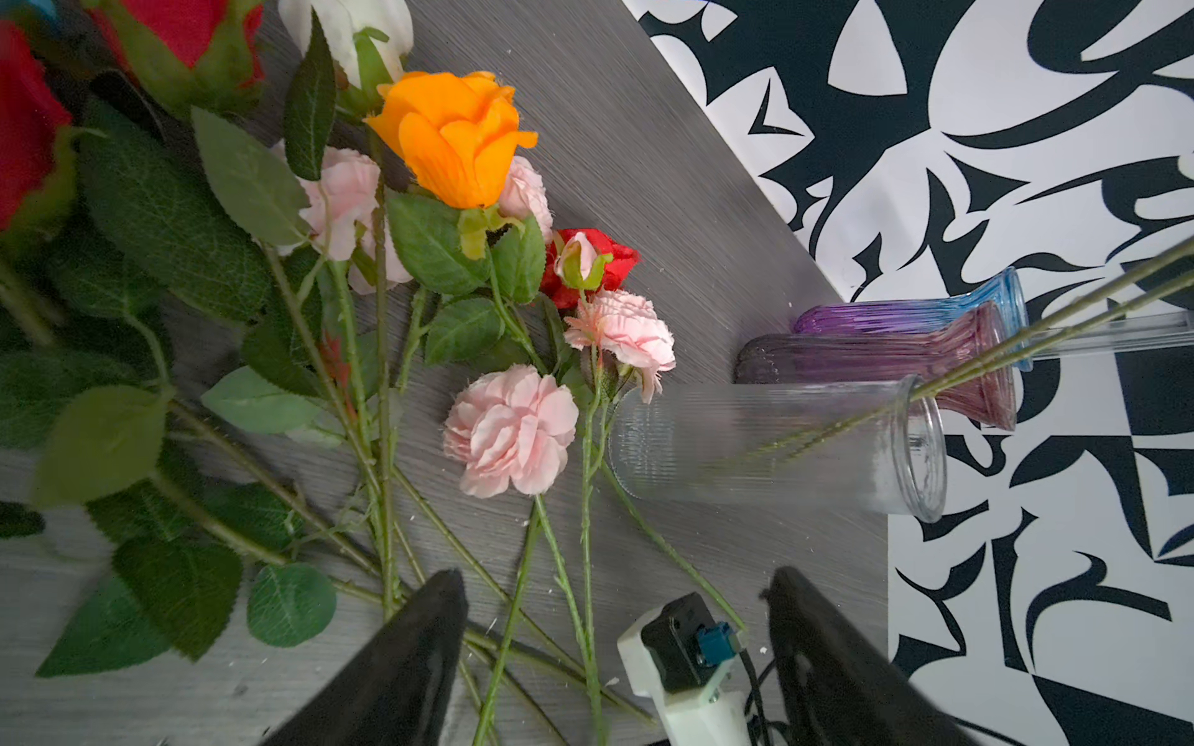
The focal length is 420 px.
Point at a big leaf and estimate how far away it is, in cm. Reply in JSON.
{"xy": [184, 581], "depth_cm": 13.1}
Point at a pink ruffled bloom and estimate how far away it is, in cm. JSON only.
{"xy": [512, 418], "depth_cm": 20.6}
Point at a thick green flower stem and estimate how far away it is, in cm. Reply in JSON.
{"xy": [532, 524], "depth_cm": 27.4}
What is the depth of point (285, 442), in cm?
19.7
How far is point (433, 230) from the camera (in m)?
0.211
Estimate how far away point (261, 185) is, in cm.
16.1
